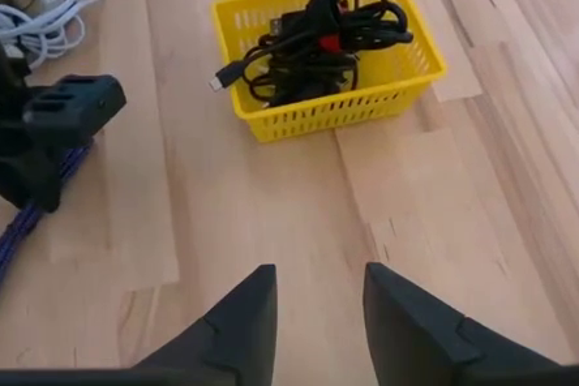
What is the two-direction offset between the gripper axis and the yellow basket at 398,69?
Right: 0.081 metres / up: 0.041 metres.
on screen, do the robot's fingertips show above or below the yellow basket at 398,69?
Below.
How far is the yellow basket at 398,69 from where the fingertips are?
Approximately 0.278 metres.
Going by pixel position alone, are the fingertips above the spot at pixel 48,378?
Yes.
